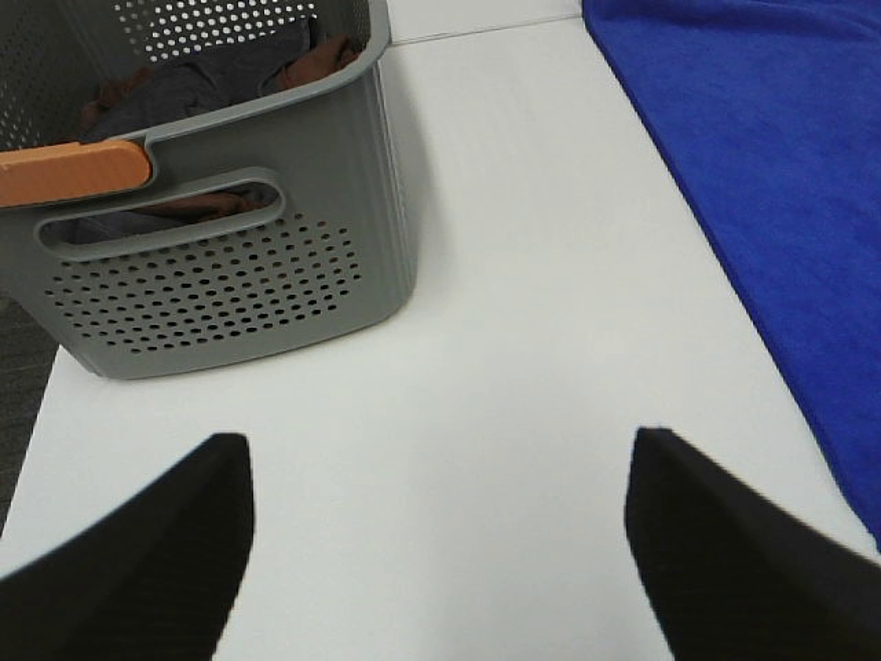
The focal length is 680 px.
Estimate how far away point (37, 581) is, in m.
0.07
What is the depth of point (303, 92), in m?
0.31
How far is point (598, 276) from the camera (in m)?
0.47
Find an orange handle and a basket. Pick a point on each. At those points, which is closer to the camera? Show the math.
Orange handle: at (69, 172), depth ≈ 30.1 cm
Basket: at (220, 262), depth ≈ 37.6 cm
Depths: 30.1 < 37.6
Answer: orange handle
